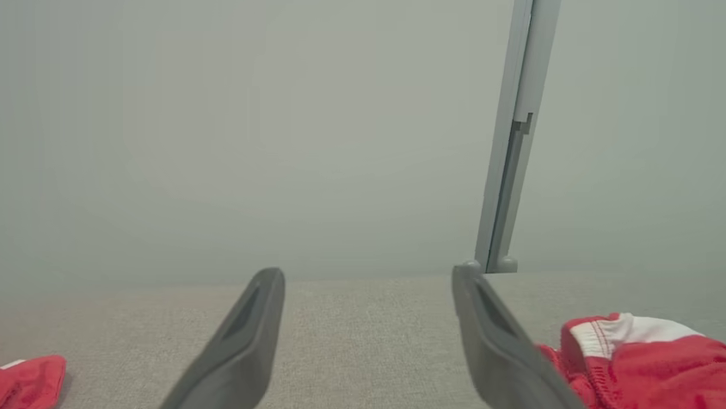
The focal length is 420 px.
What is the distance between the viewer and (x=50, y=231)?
24.84 inches

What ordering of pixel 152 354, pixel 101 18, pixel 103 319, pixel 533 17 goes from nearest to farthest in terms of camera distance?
pixel 152 354
pixel 103 319
pixel 101 18
pixel 533 17

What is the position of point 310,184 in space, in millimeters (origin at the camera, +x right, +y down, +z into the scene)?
(-80, -30, 672)

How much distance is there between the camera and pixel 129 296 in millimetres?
411

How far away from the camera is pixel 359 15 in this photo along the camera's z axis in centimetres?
60.7

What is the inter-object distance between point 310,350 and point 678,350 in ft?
0.839

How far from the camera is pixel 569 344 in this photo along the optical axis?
25.6 cm

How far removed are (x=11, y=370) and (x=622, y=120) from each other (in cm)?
84.3

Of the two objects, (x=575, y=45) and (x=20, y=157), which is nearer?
(x=20, y=157)

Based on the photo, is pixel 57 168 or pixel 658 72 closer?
pixel 57 168

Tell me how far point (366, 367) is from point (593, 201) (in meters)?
0.638

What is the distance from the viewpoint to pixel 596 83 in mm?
691

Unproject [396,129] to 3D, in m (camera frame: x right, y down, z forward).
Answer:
(0.052, -0.114, 0.666)

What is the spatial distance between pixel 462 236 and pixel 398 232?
11.8 cm

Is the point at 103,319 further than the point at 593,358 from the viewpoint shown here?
Yes

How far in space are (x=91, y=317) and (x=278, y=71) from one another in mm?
394

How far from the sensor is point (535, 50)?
0.666 meters

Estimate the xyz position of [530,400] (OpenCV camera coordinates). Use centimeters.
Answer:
(2.8, 3.2, 6.6)

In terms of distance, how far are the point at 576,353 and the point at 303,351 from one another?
0.631 ft

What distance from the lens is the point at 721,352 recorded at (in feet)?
0.834

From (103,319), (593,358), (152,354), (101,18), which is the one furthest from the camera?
(101,18)

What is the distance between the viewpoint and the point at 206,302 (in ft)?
1.306

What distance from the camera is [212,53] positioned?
1.947ft
